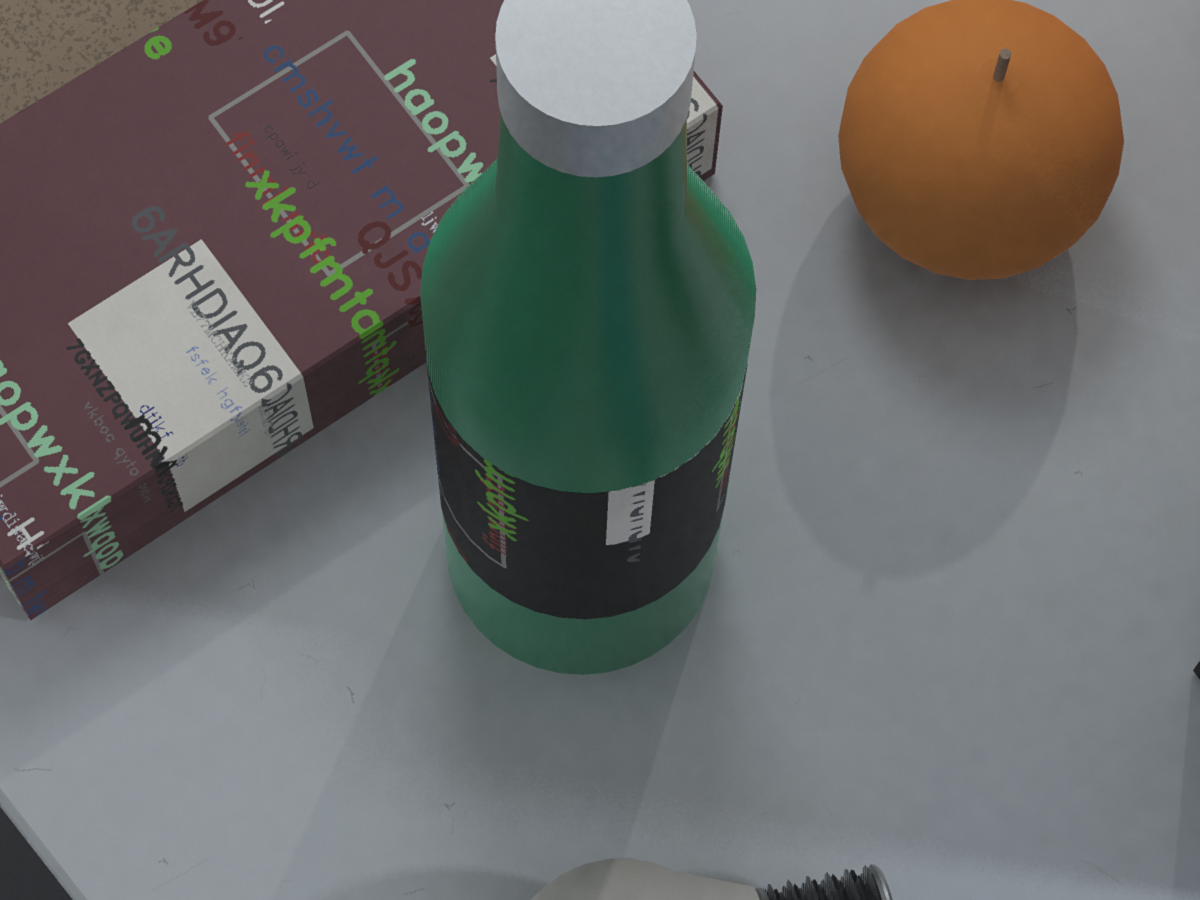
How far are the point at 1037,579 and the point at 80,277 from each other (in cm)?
22.0

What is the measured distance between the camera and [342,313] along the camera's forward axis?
0.637 metres

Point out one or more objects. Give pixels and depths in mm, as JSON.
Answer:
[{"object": "bottle", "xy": [587, 344], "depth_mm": 497}]

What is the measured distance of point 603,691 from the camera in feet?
2.114

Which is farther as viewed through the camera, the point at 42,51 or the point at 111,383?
the point at 42,51

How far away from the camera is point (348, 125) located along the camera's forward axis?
653mm

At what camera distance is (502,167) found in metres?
0.472

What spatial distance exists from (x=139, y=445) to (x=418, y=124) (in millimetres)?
95

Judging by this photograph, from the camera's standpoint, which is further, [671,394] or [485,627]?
[485,627]

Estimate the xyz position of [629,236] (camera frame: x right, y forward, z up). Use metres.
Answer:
(0.005, 0.473, 0.034)

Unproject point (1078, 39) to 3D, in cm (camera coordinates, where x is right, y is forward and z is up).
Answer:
(10.5, 64.9, 9.0)

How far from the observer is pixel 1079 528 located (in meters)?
0.660

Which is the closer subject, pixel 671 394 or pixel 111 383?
pixel 671 394

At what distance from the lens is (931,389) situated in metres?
0.671

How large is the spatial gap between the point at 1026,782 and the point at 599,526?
0.137 m

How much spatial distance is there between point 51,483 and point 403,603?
0.082 meters

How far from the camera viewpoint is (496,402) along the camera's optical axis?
1.689 ft

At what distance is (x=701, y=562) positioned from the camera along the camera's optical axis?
616mm
